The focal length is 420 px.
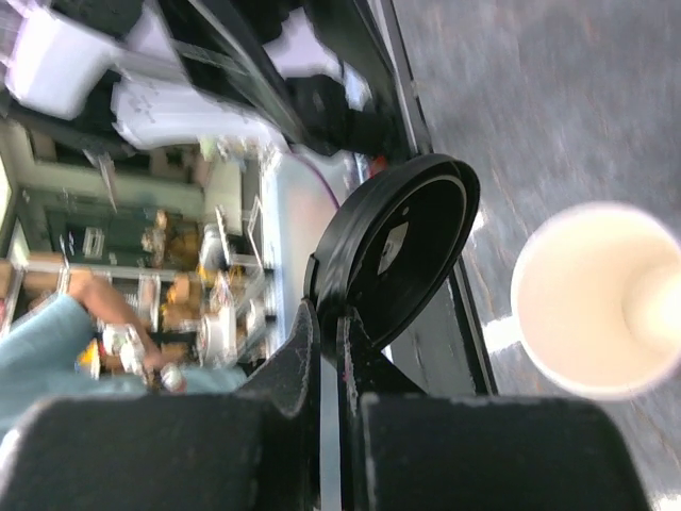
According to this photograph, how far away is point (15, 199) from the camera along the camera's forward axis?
4547mm

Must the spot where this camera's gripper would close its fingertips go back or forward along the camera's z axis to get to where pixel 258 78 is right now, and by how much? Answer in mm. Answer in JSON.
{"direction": "forward", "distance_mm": 23}

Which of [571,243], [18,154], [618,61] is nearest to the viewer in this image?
[571,243]

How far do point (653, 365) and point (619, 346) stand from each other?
7.5 centimetres

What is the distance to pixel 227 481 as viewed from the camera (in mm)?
30

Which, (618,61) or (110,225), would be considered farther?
(110,225)

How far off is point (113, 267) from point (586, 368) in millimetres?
5093

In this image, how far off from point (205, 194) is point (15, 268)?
2.418 metres

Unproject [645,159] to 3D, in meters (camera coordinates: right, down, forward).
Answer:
(0.198, -0.063, 0.265)

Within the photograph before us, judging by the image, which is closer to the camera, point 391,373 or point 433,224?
point 391,373

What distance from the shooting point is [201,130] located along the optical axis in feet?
1.563

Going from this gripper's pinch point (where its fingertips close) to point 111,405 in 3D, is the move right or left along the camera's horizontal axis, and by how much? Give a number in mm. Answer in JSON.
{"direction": "left", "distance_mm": 17}

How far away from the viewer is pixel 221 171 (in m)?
5.049

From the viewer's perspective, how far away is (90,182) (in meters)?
4.848

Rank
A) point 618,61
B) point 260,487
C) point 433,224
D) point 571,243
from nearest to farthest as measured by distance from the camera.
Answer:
point 260,487 < point 433,224 < point 571,243 < point 618,61

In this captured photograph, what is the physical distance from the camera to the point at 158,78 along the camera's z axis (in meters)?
0.443

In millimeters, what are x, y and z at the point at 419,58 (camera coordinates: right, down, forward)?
(99, -242, 506)

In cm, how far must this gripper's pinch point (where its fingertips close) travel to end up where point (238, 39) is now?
11.4

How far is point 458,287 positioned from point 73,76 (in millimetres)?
422

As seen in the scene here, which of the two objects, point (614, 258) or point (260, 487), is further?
point (614, 258)

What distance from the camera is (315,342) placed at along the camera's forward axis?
0.106 meters

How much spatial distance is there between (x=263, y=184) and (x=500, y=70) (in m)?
0.788

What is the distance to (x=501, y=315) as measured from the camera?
1.166 feet

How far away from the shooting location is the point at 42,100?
1.401 feet

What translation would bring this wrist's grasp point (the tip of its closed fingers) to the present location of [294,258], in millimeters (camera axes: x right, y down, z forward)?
(-86, -17, 676)

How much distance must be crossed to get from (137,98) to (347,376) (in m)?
0.481

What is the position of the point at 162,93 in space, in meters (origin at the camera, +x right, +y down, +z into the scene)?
(-0.195, -0.181, 0.458)
